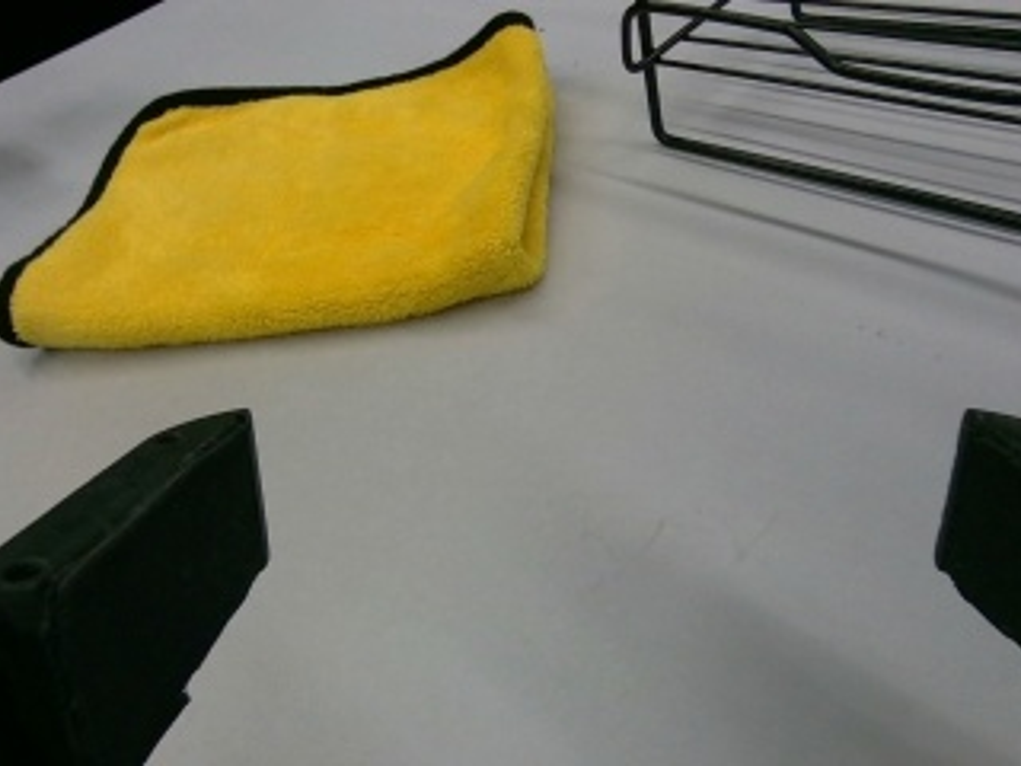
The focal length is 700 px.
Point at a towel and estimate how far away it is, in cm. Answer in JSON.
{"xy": [298, 209], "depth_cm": 26.0}
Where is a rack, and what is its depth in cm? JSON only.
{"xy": [993, 84], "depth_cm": 24.6}
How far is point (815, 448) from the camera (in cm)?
16.5
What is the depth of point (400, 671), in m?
0.150
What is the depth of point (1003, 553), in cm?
8.0
